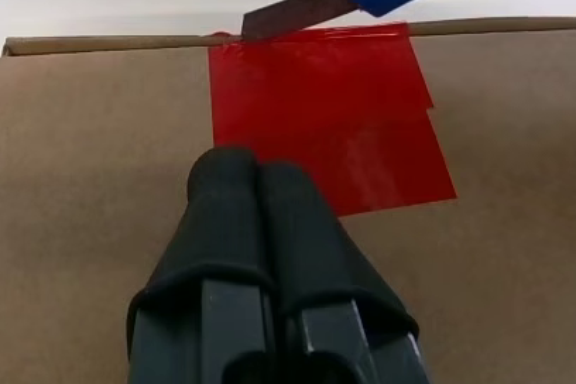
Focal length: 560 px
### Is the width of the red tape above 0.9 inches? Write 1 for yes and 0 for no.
1

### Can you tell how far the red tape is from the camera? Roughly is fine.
About 5 inches.

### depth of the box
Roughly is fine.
About 4 inches.

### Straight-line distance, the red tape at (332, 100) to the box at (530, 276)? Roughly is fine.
About 2 inches.

